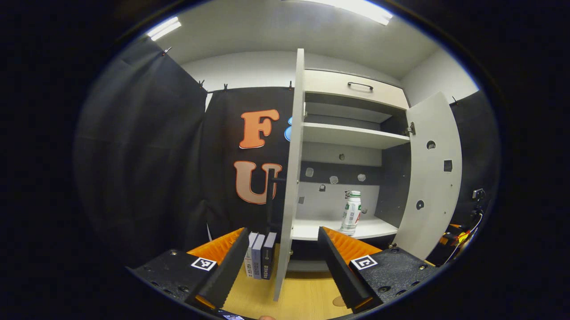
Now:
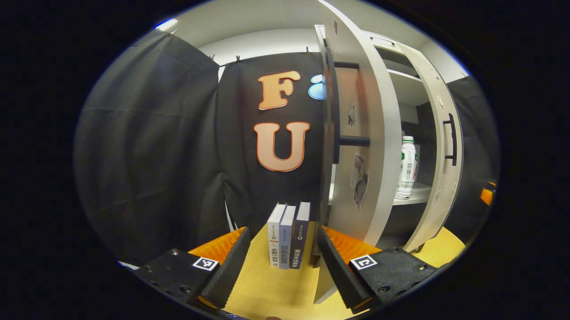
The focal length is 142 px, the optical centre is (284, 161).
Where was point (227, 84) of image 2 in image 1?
[213, 115]
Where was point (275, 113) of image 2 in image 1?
[253, 152]
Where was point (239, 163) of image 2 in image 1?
[220, 193]
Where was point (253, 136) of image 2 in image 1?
[233, 171]
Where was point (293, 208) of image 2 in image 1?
[263, 236]
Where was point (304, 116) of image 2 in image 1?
[278, 158]
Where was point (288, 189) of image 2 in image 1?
[261, 219]
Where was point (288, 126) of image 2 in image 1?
[264, 166]
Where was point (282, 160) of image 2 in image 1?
[257, 195]
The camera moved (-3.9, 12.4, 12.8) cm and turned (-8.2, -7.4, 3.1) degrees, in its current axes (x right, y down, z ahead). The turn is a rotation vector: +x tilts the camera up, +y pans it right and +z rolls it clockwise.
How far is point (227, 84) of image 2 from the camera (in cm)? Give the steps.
Same point in image 1: (213, 115)
Lens distortion: too large to triangulate
Depth ≈ 83.2 cm
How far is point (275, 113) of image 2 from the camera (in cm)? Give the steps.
Same point in image 1: (253, 152)
Lens distortion: too large to triangulate
Depth ≈ 79.7 cm
